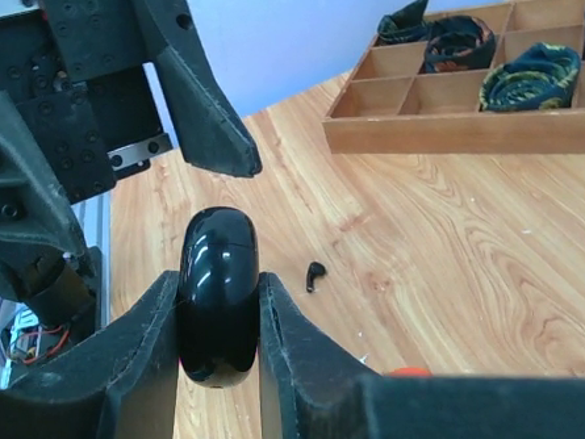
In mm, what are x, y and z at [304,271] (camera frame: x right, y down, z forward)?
(11, 52, 515)

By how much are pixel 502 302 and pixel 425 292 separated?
61 millimetres

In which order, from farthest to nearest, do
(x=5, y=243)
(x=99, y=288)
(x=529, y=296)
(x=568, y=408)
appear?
(x=99, y=288)
(x=5, y=243)
(x=529, y=296)
(x=568, y=408)

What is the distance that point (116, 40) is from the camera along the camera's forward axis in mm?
224

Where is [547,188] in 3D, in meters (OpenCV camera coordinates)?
(0.239, -0.029, 0.503)

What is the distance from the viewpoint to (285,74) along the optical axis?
0.80 meters

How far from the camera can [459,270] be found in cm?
46.2

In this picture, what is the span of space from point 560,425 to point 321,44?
81.0 centimetres

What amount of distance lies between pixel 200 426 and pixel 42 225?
0.946ft

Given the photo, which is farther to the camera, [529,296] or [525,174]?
[525,174]

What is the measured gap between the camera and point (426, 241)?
1.635ft

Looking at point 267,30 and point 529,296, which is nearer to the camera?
point 529,296

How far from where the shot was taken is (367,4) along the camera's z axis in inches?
30.68

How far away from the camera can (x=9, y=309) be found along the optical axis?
1.997 ft

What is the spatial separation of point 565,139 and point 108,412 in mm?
548

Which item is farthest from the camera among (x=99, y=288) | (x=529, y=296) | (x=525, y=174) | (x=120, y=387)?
(x=99, y=288)

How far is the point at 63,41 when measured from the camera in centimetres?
21.1

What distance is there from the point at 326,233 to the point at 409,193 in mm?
97

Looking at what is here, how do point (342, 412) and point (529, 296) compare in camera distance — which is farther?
point (529, 296)

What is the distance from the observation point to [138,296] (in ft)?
1.84

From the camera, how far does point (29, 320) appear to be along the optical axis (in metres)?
0.58

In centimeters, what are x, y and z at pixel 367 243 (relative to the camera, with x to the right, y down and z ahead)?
(7.3, 2.4, 51.7)

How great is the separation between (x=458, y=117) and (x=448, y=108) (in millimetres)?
94
